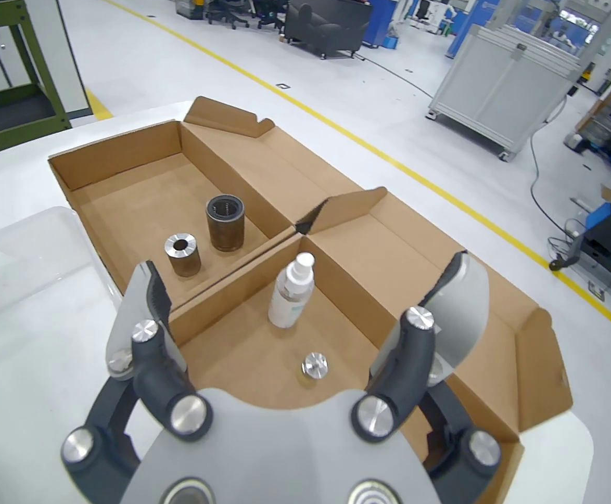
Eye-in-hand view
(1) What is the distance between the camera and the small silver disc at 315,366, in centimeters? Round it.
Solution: The depth is 26 centimeters.
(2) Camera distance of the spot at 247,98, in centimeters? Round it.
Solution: The depth is 196 centimeters.
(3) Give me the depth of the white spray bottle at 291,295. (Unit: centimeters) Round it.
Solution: About 25 centimeters.
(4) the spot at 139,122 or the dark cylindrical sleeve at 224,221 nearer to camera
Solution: the dark cylindrical sleeve at 224,221
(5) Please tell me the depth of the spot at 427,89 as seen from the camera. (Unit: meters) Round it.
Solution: Depth: 3.28 meters.
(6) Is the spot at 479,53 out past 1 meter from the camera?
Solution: yes
